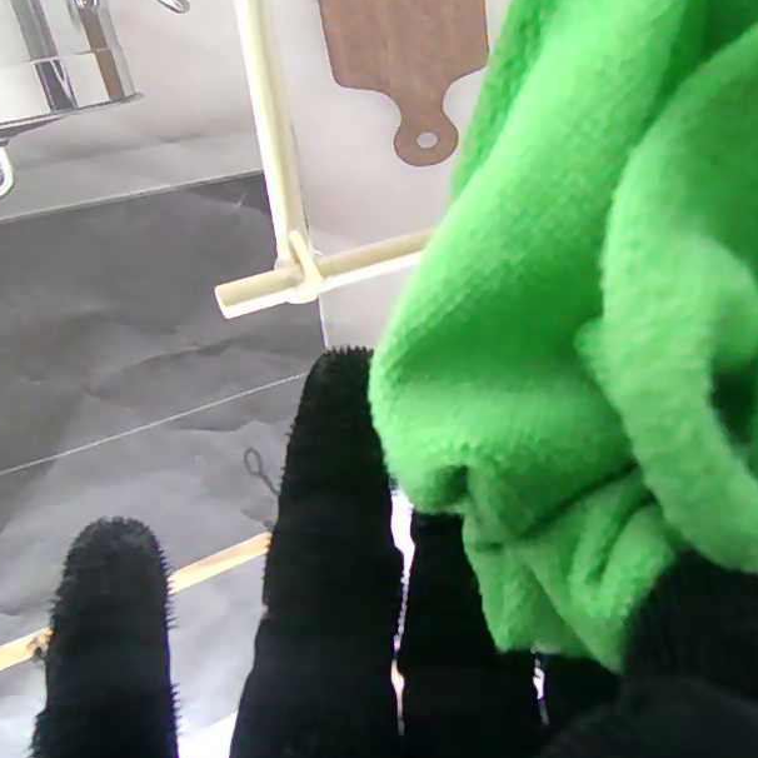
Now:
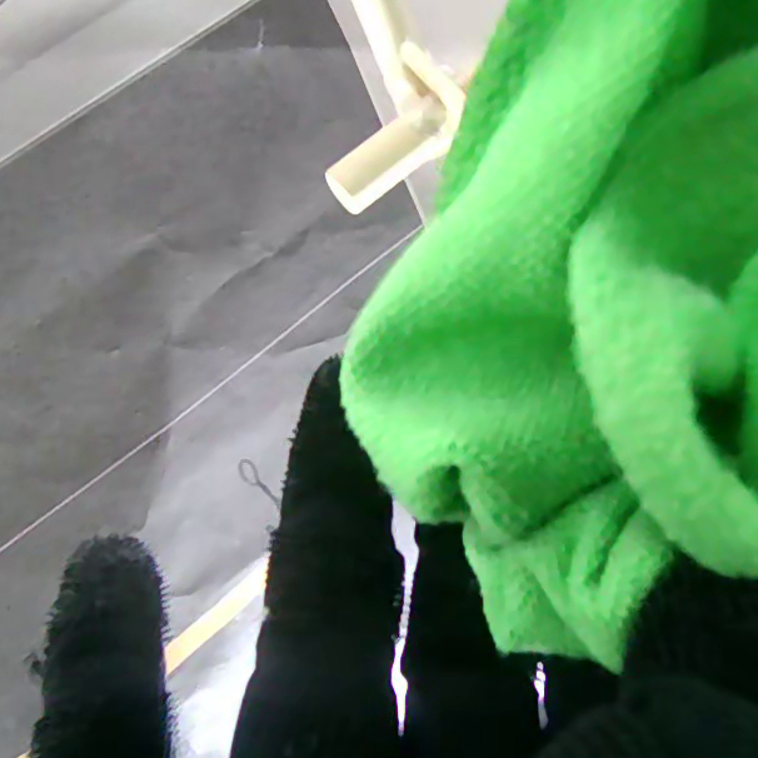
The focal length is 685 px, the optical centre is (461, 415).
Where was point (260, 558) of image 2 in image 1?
hidden
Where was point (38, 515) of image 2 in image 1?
out of view
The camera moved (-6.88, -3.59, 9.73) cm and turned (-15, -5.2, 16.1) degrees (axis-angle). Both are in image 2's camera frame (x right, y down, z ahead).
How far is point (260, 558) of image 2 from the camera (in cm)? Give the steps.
Same point in image 1: hidden, so can't triangulate
Depth ≈ 53.5 cm
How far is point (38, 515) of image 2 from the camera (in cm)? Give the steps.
Same point in image 1: out of view, so can't triangulate
Depth ≈ 44.0 cm
